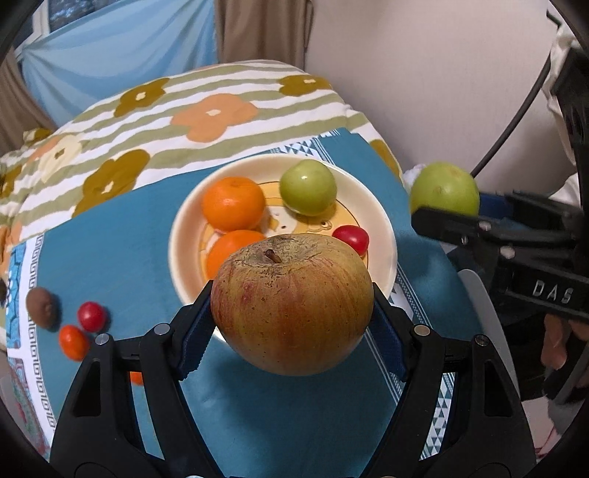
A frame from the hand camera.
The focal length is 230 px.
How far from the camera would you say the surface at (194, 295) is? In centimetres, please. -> 15.4 centimeters
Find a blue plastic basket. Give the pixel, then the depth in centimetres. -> I don't see a blue plastic basket.
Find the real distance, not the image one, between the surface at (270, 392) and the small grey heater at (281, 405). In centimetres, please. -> I can't answer that: there isn't a small grey heater in the photo.
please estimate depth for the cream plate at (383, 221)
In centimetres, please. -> 19.6 centimeters
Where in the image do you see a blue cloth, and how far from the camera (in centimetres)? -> (110, 235), 20.2 centimeters
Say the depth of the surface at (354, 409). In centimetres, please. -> 13.3 centimeters
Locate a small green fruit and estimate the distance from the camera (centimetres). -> (308, 187), 19.7 centimeters
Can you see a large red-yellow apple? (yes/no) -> yes
